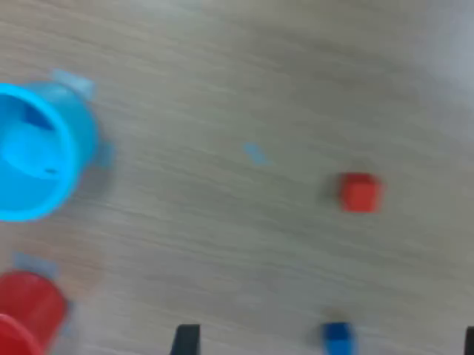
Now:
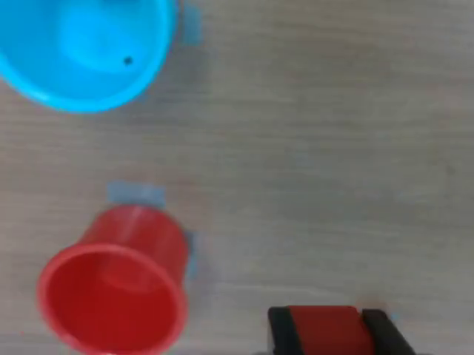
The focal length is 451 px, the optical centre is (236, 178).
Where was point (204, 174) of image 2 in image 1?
[94, 260]
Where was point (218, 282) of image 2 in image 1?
[88, 345]
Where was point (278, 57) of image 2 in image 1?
[167, 190]
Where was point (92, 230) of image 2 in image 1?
out of view
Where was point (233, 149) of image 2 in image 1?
[121, 246]
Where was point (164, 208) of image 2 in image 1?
[55, 278]
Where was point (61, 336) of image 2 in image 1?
out of view
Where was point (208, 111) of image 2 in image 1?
[107, 215]
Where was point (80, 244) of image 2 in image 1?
out of view
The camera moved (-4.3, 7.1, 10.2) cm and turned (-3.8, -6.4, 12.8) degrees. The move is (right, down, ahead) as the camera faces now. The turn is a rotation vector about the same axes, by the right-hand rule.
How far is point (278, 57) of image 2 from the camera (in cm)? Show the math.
In image 1: (167, 190)
Lens distortion: small
With the camera's turn undone = (167, 190) rotated by (3.8, 6.4, -12.8) degrees = (219, 170)
Disparity in y = 170 - 57 = 113 px
Pixels from centre = 170 - 178 = -8 px
Depth = (focal length * move down - pixels from centre * move ahead) / disparity = (451 * 7.1 - (-8) * 10.2) / 113 = (3202.1 - (-81.6)) / 113 = 3283.7 / 113 = 29.1 cm
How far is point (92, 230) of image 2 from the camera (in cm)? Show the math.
In image 1: out of view, so can't triangulate
Depth ≈ 31.3 cm
